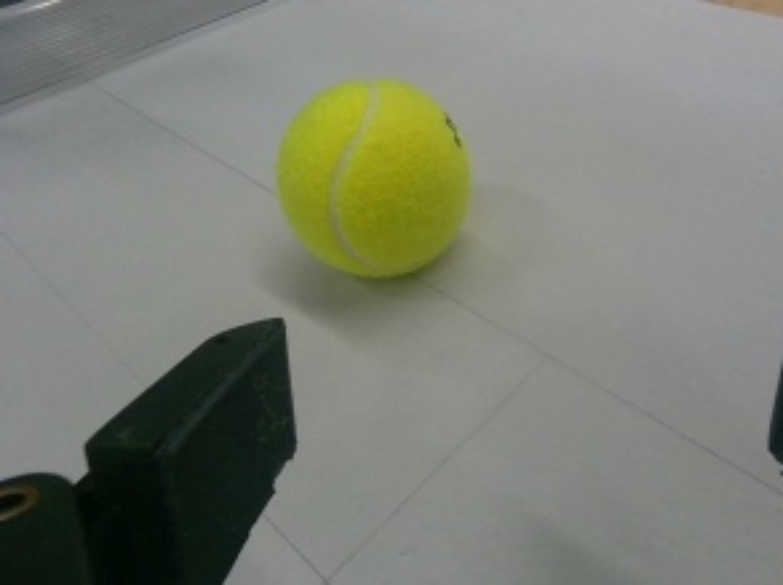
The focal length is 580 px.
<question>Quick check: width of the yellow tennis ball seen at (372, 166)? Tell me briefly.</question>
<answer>The width of the yellow tennis ball seen at (372, 166) is 62 mm.</answer>
